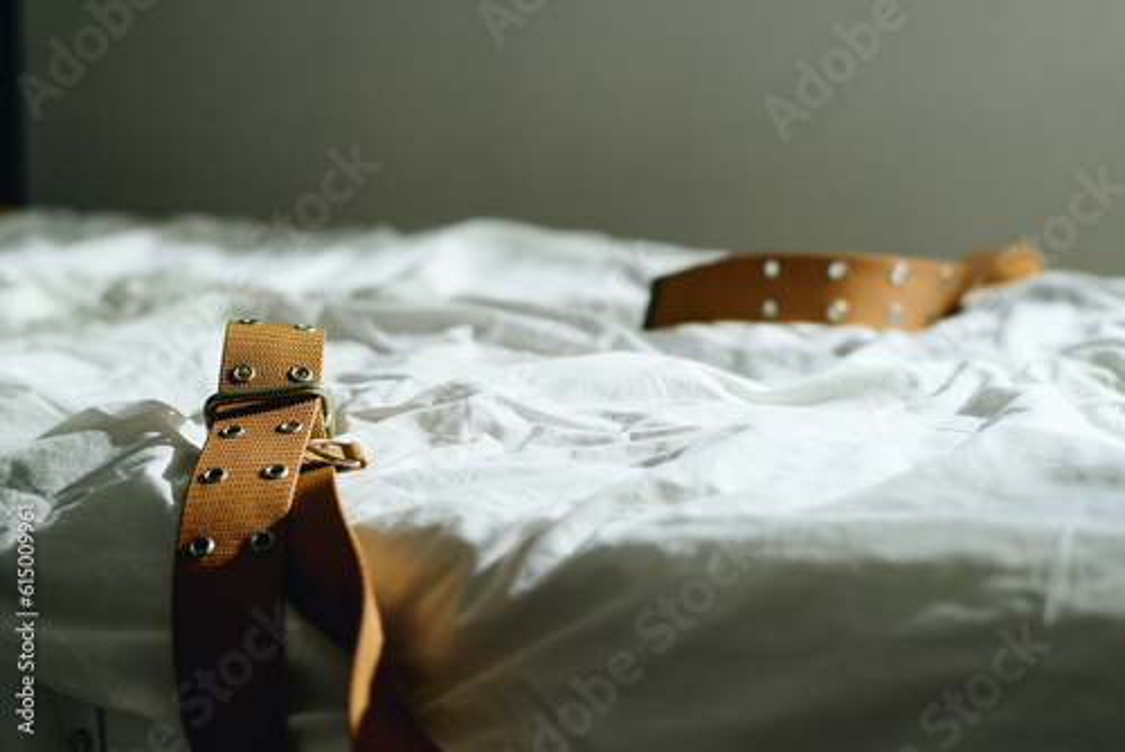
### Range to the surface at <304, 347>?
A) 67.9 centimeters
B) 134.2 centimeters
A) 67.9 centimeters

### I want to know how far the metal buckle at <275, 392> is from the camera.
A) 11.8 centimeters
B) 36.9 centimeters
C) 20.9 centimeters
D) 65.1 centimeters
D) 65.1 centimeters

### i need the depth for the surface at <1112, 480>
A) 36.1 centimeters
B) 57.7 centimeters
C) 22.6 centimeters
B) 57.7 centimeters

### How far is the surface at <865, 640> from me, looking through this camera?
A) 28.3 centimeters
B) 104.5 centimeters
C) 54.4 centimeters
C) 54.4 centimeters

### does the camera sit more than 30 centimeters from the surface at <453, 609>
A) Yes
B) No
A) Yes

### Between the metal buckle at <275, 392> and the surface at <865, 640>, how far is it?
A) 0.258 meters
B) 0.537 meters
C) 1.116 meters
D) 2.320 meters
A) 0.258 meters

